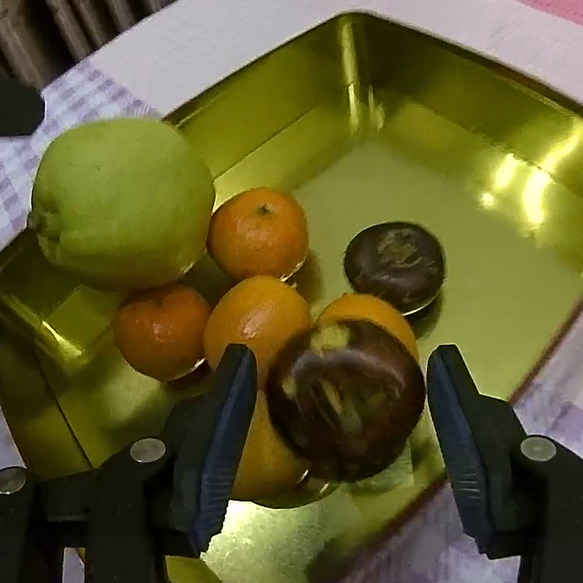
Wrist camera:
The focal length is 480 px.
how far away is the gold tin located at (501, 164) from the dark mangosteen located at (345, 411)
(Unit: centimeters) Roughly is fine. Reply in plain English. Between the dark mangosteen located at (345, 411) and the gold tin located at (501, 164), the distance is 16 centimeters.
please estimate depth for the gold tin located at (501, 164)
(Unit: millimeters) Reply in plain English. The gold tin located at (501, 164) sits 222 millimeters from the camera.
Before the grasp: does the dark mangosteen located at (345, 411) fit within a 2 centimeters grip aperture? no
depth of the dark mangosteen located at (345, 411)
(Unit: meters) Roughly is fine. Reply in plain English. From the lens, the dark mangosteen located at (345, 411) is about 0.10 meters away.
